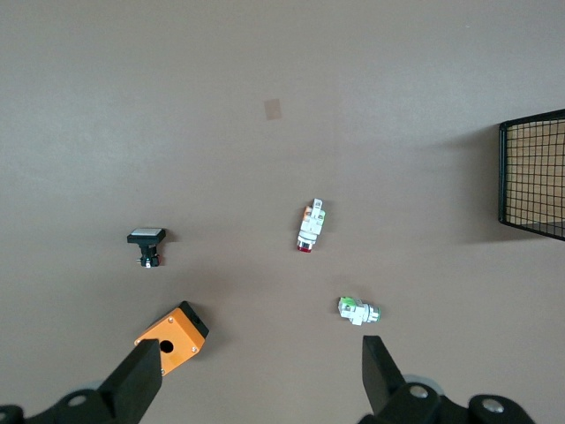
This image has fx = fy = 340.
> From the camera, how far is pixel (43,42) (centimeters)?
Approximately 51.7 centimeters
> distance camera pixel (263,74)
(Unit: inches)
Approximately 20.3 inches
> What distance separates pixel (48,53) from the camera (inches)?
Approximately 20.4 inches
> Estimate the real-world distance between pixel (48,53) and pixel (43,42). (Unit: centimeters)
Approximately 1.6 centimeters
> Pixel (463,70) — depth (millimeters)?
Approximately 506 millimeters
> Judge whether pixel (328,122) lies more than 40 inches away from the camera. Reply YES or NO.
NO
